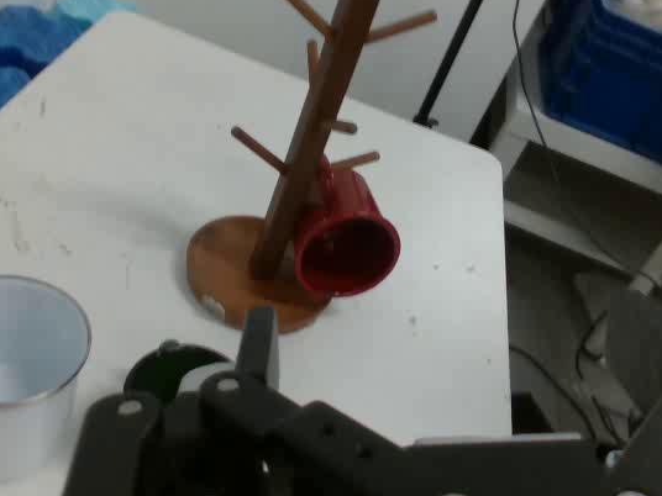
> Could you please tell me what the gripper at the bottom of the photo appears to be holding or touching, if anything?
A dark green cup
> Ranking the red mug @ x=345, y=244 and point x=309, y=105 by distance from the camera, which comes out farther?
The red mug @ x=345, y=244.
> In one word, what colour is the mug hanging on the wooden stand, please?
Red
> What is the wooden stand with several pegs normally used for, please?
Hanging mugs
